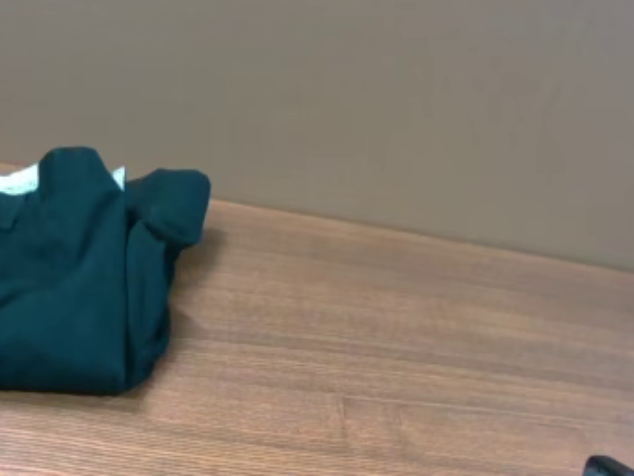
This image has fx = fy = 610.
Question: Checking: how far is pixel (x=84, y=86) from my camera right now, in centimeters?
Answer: That's 56.0 cm.

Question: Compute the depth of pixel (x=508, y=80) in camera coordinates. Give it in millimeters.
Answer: It's 589 mm away.

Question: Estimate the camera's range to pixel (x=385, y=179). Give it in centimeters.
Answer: It's 62.9 cm away.

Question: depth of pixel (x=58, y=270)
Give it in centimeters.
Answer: Looks like 38.8 cm.

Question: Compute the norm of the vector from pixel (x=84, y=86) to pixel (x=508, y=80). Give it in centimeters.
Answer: I get 39.8 cm.

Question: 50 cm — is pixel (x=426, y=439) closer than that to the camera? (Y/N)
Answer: Y

